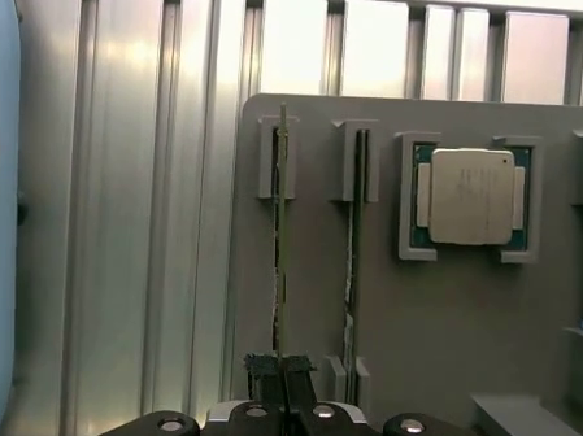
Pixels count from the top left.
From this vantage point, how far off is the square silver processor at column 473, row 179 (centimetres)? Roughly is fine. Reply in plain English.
In camera coordinates, the square silver processor at column 473, row 179 has a depth of 23 cm.
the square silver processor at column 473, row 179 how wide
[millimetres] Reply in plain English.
To grasp the square silver processor at column 473, row 179, the gripper must open about 39 mm.
